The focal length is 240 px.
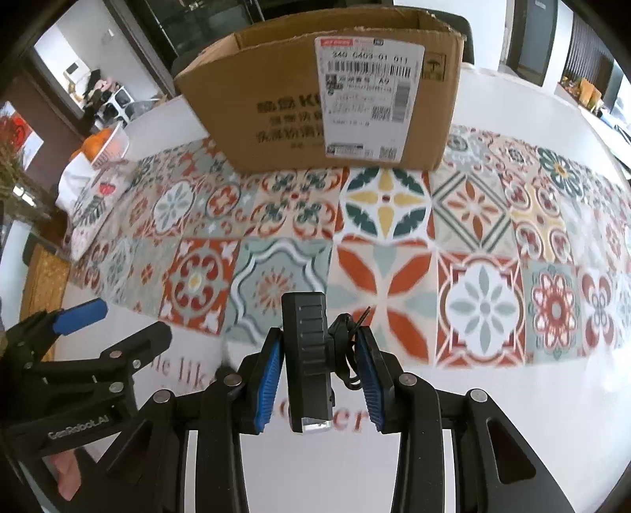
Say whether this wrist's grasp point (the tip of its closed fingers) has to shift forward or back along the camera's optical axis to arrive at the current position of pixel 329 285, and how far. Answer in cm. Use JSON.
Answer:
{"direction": "forward", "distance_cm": 7.3}

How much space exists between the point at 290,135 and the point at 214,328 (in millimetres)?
196

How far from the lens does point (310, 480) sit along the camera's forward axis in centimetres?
14.6

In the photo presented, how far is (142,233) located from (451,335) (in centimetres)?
39.7

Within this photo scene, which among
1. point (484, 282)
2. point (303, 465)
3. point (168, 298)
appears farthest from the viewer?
point (168, 298)

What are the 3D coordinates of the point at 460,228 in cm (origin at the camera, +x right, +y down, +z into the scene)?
(13.2, -4.0, 19.6)

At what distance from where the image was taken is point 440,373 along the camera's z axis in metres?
0.159

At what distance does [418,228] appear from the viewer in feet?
0.670

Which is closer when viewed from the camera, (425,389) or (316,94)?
(425,389)

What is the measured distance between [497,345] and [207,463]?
0.210m

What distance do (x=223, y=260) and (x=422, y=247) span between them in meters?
0.190

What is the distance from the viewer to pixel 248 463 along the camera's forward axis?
0.522 feet

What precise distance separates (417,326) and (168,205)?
1.117ft

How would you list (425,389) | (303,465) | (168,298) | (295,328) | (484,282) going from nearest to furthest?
(425,389)
(295,328)
(303,465)
(484,282)
(168,298)

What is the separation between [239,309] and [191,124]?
1.357 feet

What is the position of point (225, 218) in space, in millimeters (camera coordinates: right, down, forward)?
(-104, -59, 252)

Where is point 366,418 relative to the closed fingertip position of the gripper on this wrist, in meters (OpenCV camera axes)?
(0.036, 0.075, 0.030)

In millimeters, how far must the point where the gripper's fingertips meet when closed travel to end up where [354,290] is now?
76

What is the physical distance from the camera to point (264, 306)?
20.8 cm

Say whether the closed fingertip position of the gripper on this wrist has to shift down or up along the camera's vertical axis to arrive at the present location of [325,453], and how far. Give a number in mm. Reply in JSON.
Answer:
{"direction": "down", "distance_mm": 108}

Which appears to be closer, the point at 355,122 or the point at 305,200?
the point at 355,122

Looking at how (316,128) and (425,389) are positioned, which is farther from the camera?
(316,128)

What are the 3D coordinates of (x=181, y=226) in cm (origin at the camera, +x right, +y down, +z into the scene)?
(-17.2, -5.6, 26.6)

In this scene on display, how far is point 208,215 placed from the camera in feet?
0.858

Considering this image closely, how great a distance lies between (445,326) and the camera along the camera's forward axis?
6.74 inches

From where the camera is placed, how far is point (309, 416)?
0.301 ft

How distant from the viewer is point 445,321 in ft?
0.566
